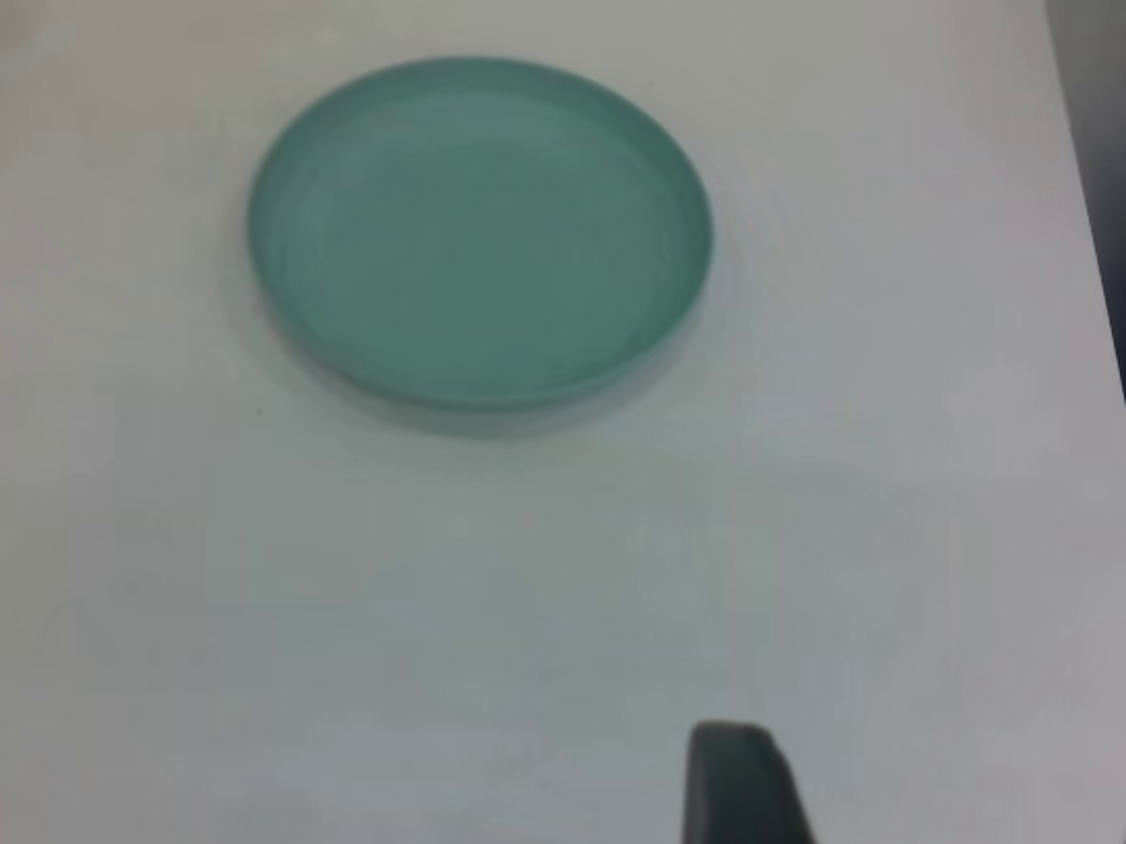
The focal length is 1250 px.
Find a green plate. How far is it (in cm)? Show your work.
Pixel: (481, 224)
Opposite edges: (249, 235), (711, 235)
Size in pixels = 711 - 249 = 462 px
Real size ≈ 20.0 cm
Distance from the camera = focal length × real size / size in pixels = 1250 × 20.0 / 462 = 54.1 cm
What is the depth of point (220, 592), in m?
0.471
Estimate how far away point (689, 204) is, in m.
0.558
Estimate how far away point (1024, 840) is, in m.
0.436
